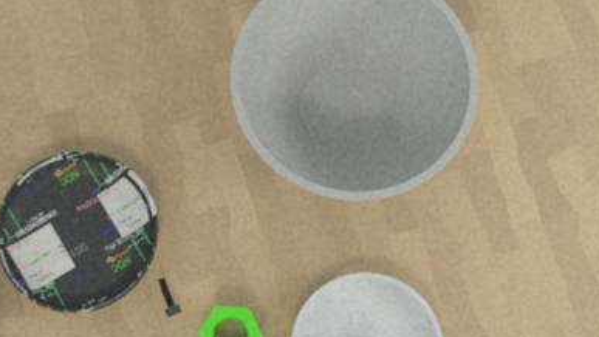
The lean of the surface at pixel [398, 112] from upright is 36 deg.
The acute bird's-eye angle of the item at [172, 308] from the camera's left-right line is 68 deg.
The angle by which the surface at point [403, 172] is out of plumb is 24 deg.
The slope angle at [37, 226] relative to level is 0 deg.
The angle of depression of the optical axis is 77 deg.
